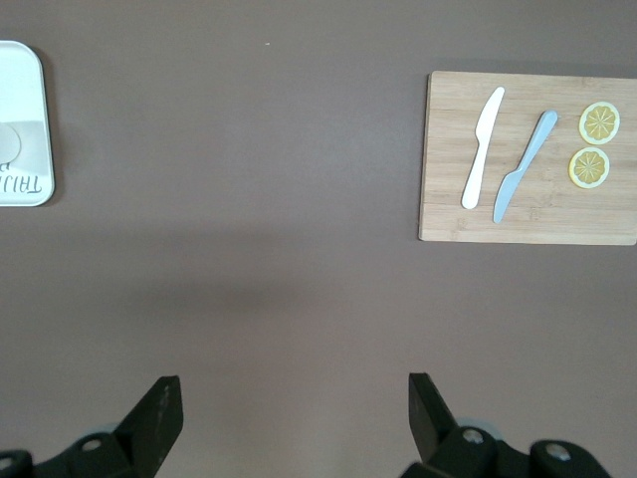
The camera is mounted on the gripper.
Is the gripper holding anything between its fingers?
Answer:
No, nothing.
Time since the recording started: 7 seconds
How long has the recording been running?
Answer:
7 seconds
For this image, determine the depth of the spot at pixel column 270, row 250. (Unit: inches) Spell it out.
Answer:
Twenty-three inches
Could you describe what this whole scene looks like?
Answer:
A wooden board with two plastic-looking knives, one white and one blue, and two lemon slices rests on a plain grey-brown surface. Part of a white, rounded-corner object with dark lettering shows at the left edge. Two black gripper fingers reach in from the bottom.
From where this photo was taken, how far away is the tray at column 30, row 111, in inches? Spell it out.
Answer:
Twenty-one inches
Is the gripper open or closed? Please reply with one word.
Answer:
Open
